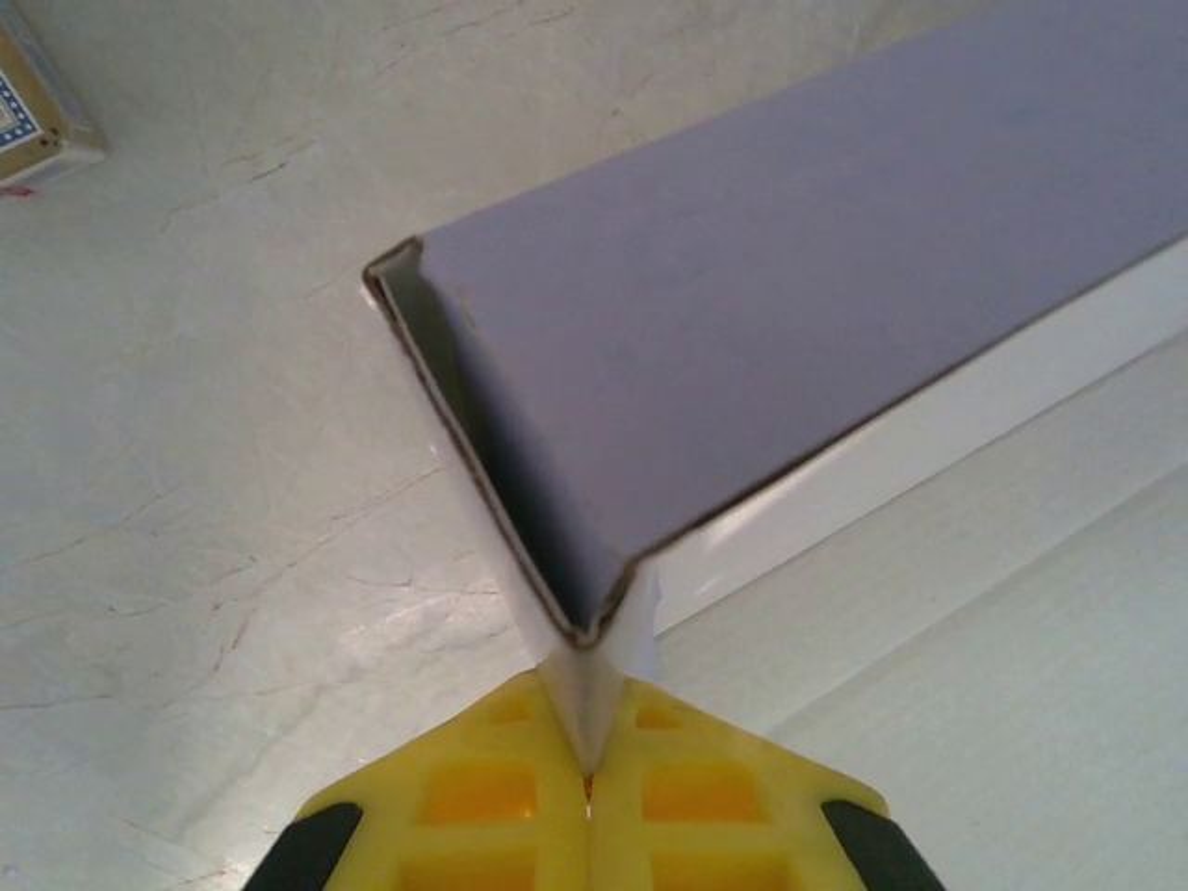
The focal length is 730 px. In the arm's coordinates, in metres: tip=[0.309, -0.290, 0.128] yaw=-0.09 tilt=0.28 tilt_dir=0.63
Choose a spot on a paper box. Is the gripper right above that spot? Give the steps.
Paper box: at (51, 138)
Spot straight below the gripper: (498, 476)
Offset right in the picture ≈ -0.085 m
Offset up in the picture ≈ 0.080 m
Picture right, in the arm's axes = (cos(yaw), sin(yaw)) = (cos(-0.09), sin(-0.09)) = (0.996, -0.090)
Picture up, in the arm's axes = (-sin(yaw), cos(yaw)) = (0.090, 0.996)
Move = offset right × picture right + offset up × picture up = -0.085 × (0.996, -0.090) + 0.080 × (0.090, 0.996) = (-0.077, 0.087) m
Goal = tip + move = (0.309, -0.290) + (-0.077, 0.087) = (0.232, -0.203) m
Length of the move = √((-0.077)² + 0.087²) = 0.116 m
Lined up (within 0.02 m)? 0.116 ≥ 0.02, so no
